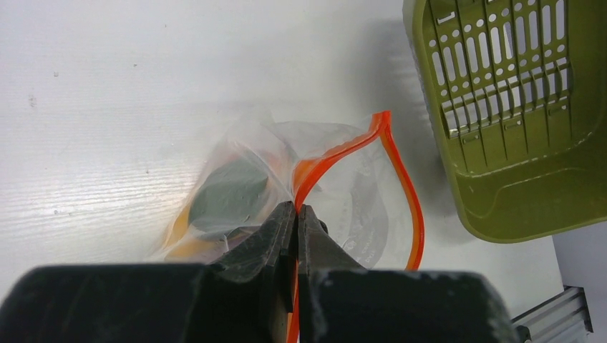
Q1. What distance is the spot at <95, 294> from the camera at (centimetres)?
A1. 3.2

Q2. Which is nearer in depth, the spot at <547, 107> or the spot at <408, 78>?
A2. spot at <547, 107>

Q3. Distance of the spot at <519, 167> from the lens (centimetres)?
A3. 48.4

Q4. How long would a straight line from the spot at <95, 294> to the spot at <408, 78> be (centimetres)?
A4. 57.4

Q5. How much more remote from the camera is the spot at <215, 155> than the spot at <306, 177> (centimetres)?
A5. 23.2

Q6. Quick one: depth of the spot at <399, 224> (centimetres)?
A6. 49.7

